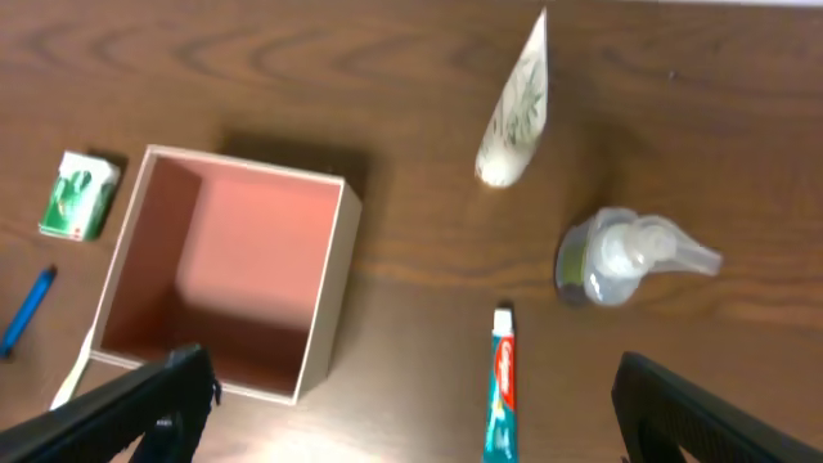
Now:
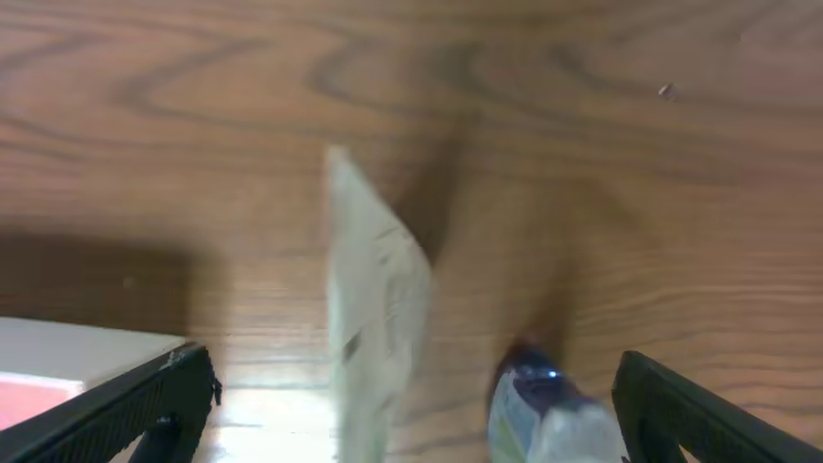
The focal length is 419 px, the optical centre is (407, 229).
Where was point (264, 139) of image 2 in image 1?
[421, 91]
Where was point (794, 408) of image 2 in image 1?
[763, 278]
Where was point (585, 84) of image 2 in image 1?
[622, 70]
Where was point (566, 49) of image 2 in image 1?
[610, 49]
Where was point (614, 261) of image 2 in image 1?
[639, 176]
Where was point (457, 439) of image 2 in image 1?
[533, 281]
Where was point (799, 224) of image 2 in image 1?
[764, 160]
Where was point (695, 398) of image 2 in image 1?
on the gripper
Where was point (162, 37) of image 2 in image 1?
[364, 32]
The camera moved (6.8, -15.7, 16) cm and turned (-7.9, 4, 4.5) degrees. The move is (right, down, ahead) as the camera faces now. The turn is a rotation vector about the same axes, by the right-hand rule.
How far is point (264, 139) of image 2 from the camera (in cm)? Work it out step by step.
In image 1: (421, 91)
Lens distortion: small
With the camera's turn undone = (421, 91) rotated by (7.9, -4, -4.5) degrees = (378, 24)
Disparity in y = 24 - 139 = -115 px
Pixels from centre = 24 - 229 = -205 px
Depth = (focal length * move down - pixels from centre * move ahead) / disparity = (419 * (-15.7) - (-205) * 16) / (-115) = (-6578.3 - (-3280)) / (-115) = -3298.3 / (-115) = 28.7 cm
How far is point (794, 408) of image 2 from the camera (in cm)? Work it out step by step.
In image 1: (763, 278)
Lens distortion: small
With the camera's turn undone = (763, 278) rotated by (7.9, -4, -4.5) degrees = (715, 194)
Disparity in y = 194 - 408 = -214 px
Pixels from centre = 194 - 229 = -35 px
Depth = (focal length * move down - pixels from centre * move ahead) / disparity = (419 * (-15.7) - (-35) * 16) / (-214) = (-6578.3 - (-560)) / (-214) = -6018.3 / (-214) = 28.1 cm
